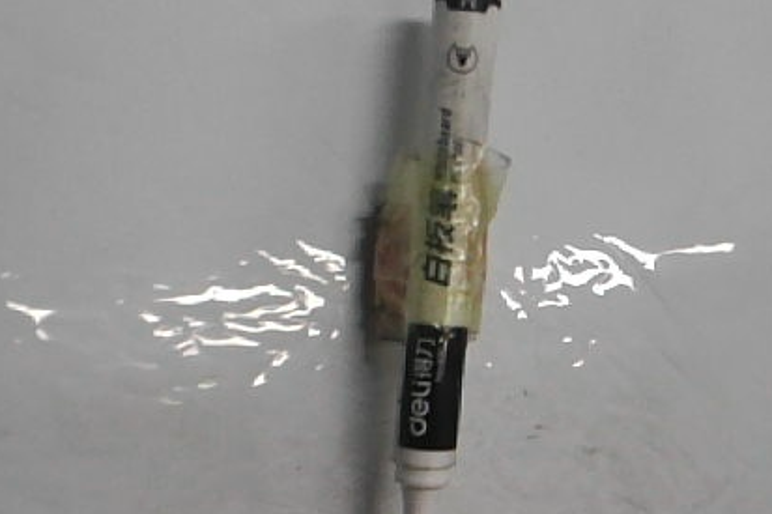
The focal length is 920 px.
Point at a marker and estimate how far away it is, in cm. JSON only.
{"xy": [443, 296], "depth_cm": 20.5}
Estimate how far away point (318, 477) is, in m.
0.22
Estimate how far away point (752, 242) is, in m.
0.28
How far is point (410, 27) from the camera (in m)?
0.22
